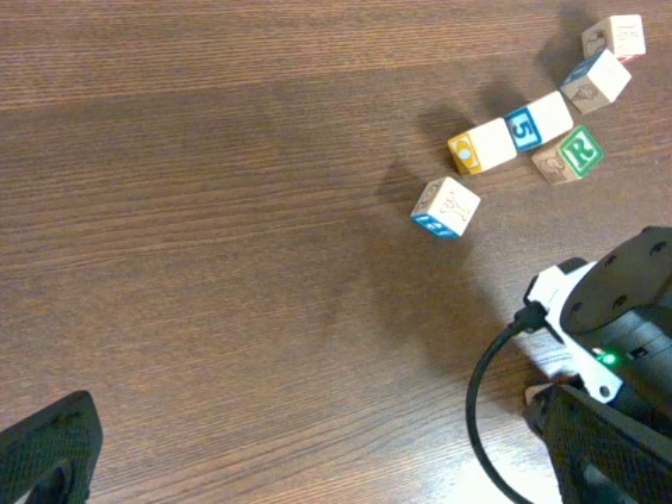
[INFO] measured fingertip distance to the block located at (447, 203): 24 centimetres
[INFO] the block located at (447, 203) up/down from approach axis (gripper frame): 3 centimetres down
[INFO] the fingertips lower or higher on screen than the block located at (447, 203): lower
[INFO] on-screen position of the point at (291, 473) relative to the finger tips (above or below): below
